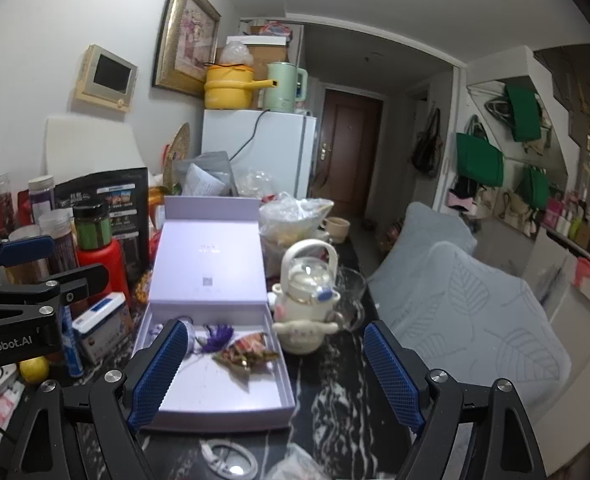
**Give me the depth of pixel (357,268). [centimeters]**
It's 77 cm away.

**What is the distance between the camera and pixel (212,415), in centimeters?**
About 24 cm.

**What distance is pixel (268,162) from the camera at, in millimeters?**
Close to 1098 mm.

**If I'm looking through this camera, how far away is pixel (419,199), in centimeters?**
Pixel (419,199) sits about 221 cm away.

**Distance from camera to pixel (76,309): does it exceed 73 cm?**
No

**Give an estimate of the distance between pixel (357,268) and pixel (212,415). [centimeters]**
Roughly 62 cm in a straight line.

